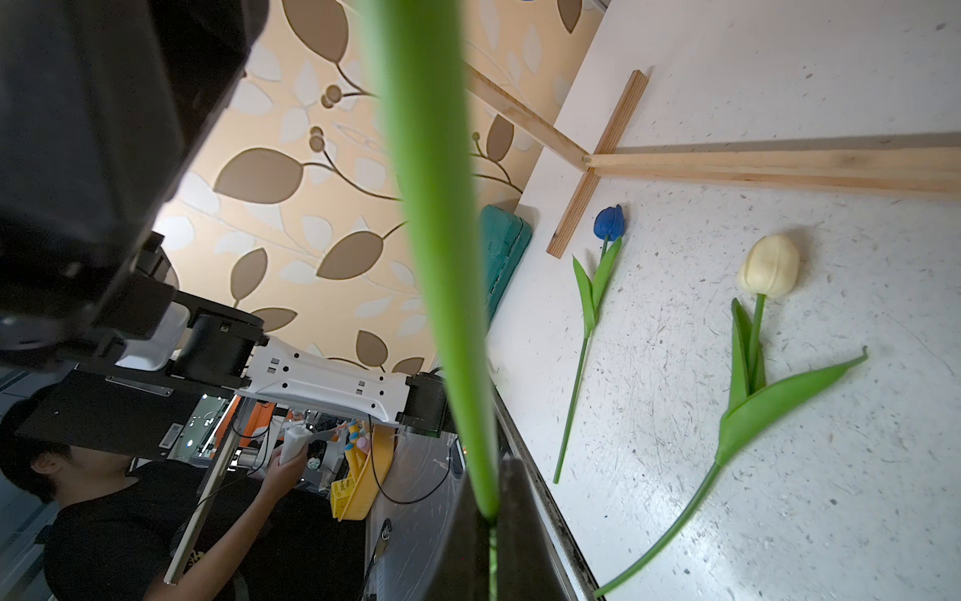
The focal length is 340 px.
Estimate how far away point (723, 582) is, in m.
0.234
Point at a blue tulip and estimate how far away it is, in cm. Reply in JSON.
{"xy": [608, 224], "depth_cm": 41.3}
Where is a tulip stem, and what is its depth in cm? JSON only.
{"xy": [759, 305], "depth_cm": 25.1}
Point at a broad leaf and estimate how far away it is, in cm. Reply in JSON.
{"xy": [578, 270], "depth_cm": 43.9}
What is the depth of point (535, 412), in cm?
46.5
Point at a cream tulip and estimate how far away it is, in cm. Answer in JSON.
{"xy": [769, 270], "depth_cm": 23.9}
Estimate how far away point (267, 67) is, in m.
0.588
